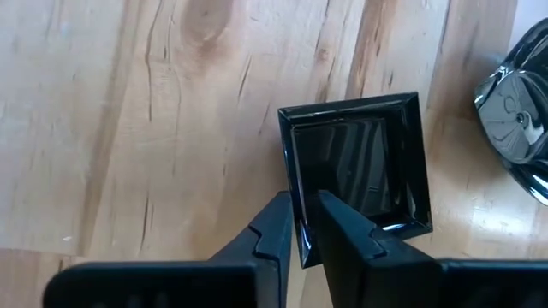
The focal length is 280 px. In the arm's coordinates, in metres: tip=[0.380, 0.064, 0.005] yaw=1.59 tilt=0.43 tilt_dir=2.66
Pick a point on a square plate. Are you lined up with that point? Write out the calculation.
Square plate: at (355, 162)
Going straight down, the gripper lands at: (305, 201)
Offset right in the picture ≈ 0.024 m
Offset up in the picture ≈ 0.015 m
Picture right, in the arm's axes = (cos(yaw), sin(yaw)) = (cos(1.59), sin(1.59)) = (-0.019, 1.000)
Picture up, in the arm's axes = (-sin(yaw), cos(yaw)) = (-1.000, -0.019)
Move = offset right * picture right + offset up * picture up = 0.024 * (-0.019, 1.000) + 0.015 * (-1.000, -0.019) = (-0.015, 0.024) m
Goal = tip + move = (0.380, 0.064) + (-0.015, 0.024) = (0.365, 0.088) m
Length of the move = sqrt((-0.015)^2 + 0.024^2) = 0.028 m
Lined up (within 0.02 m)? 0.028 >= 0.02, so no
